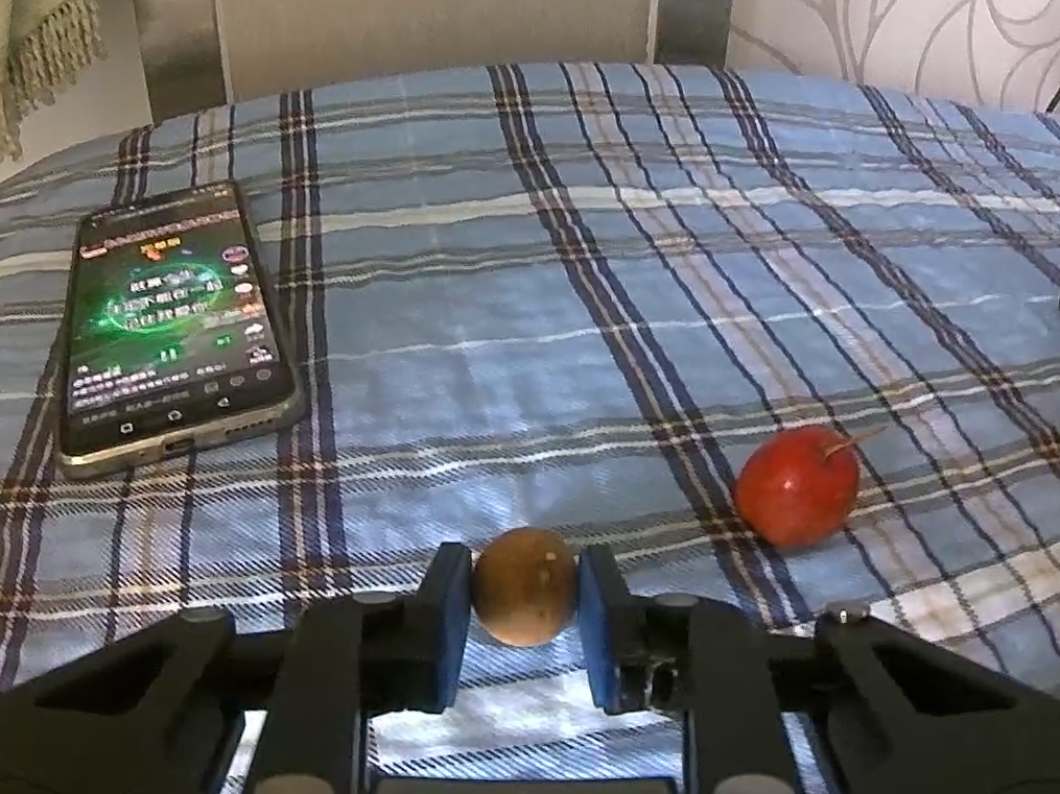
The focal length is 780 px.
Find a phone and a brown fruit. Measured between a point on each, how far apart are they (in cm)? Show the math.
Phone: pixel (175, 360), depth ≈ 23.0 cm
Brown fruit: pixel (524, 572), depth ≈ 14.2 cm
Offset in the image plane ≈ 11.8 cm
Depth offset = 23.0 − 14.2 = 8.8 cm
Total distance = √(offset in the image plane² + depth offset²) = √(11.8² + 8.8²) = 14.7 cm
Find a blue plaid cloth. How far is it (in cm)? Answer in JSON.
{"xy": [559, 293], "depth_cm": 27.5}
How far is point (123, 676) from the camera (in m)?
0.080
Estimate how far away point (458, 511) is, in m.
0.198
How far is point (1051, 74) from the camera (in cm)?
61.1
